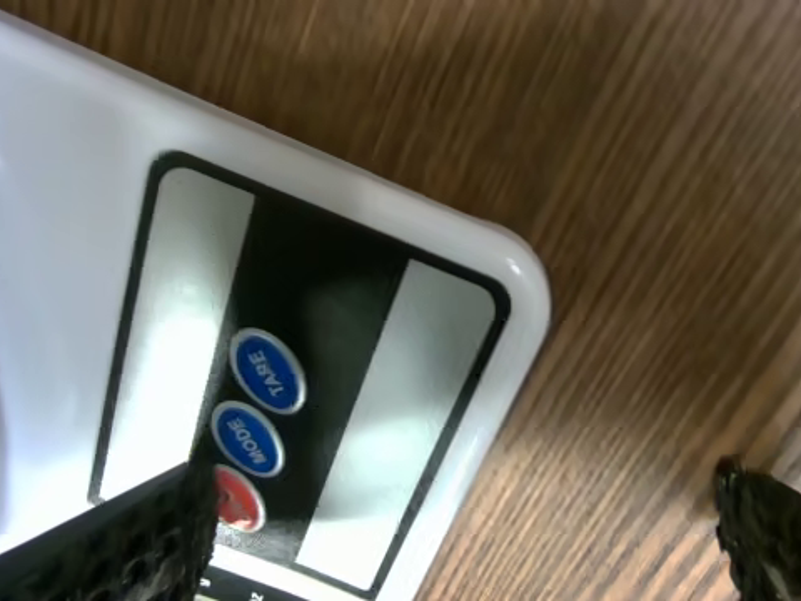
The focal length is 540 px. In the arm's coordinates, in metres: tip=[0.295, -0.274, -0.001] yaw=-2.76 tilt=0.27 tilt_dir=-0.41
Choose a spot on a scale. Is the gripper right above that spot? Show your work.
Scale: pixel (60, 184)
Going straight down, the gripper lands at: (473, 493)
Offset right in the picture: about -0.060 m
Offset up in the picture: about 0.052 m
Picture right, in the arm's axes = (cos(yaw), sin(yaw)) = (cos(-2.76), sin(-2.76)) = (-0.928, -0.372)
Picture up, in the arm's axes = (-sin(yaw), cos(yaw)) = (0.372, -0.928)
Move = offset right * picture right + offset up * picture up = -0.060 * (-0.928, -0.372) + 0.052 * (0.372, -0.928) = (0.075, -0.026) m
New position = tip + move = (0.295, -0.274) + (0.075, -0.026) = (0.370, -0.300) m
Distance to move = sqrt(0.075^2 + (-0.026)^2) = 0.079 m
Lined up (within 0.02 m)? 0.079 >= 0.02, so no
